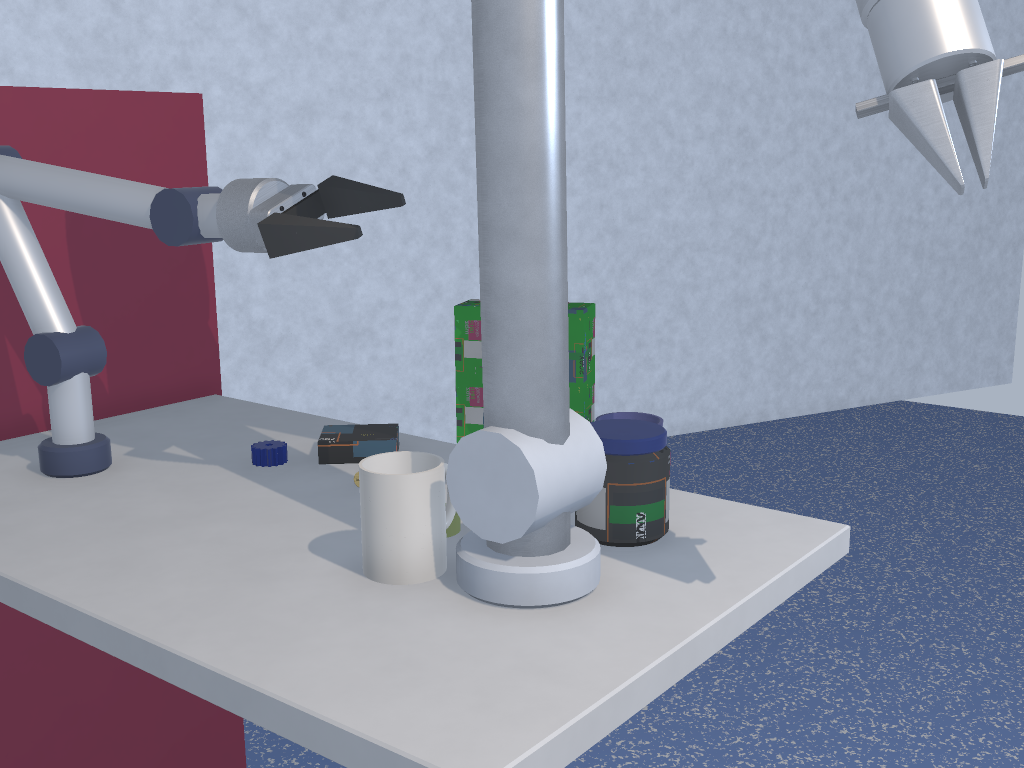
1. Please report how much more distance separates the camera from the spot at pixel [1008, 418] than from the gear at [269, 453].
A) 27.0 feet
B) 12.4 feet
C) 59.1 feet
B
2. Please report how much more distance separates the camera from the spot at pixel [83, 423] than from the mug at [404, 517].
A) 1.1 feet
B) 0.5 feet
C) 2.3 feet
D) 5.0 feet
A
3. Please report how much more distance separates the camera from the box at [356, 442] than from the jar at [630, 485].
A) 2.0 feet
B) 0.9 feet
B
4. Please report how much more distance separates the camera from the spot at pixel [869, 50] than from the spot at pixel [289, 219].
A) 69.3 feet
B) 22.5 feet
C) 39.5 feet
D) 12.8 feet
D
